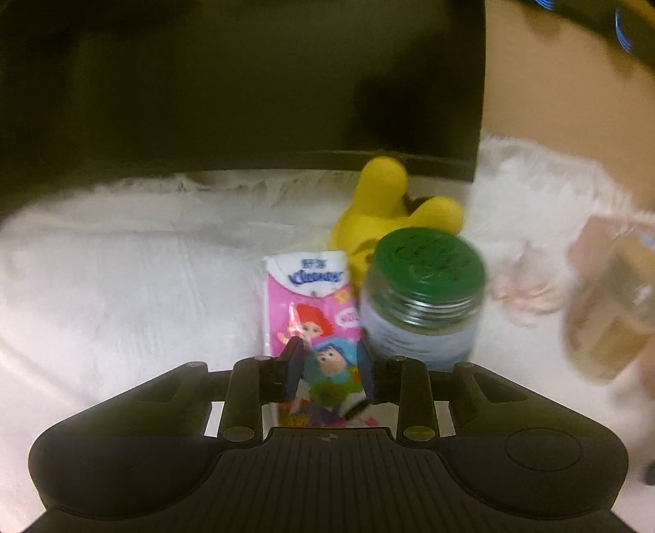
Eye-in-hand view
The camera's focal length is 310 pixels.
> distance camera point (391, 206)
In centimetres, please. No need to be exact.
22
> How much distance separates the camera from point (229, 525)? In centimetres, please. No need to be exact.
4
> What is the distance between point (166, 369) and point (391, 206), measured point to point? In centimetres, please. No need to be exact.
19
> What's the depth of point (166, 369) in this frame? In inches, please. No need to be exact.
7
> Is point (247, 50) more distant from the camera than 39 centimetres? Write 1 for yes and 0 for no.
0
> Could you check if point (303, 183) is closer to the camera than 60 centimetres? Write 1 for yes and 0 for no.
1
